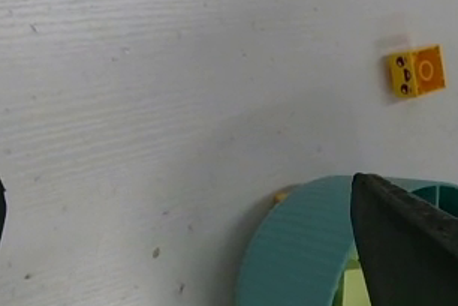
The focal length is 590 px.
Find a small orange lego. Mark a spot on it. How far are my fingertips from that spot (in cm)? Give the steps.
Where the fingertips would meet: pixel (172, 188), depth ≈ 14.9 cm
Small orange lego: pixel (416, 71), depth ≈ 39.8 cm
Ahead = object depth − fingertip depth = 39.8 − 14.9 = 24.9 cm
Right of the fingertips ≈ 15.6 cm
Down from the fingertips ≈ -5.2 cm
Distance = √(ahead² + right² + down²) = √(24.9² + 15.6² + (-5.2)²) = 29.8 cm
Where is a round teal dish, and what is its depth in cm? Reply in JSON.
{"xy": [300, 251], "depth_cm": 29.1}
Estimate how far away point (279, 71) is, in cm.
36.5
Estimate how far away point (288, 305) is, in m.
0.282
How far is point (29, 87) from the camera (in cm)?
29.0
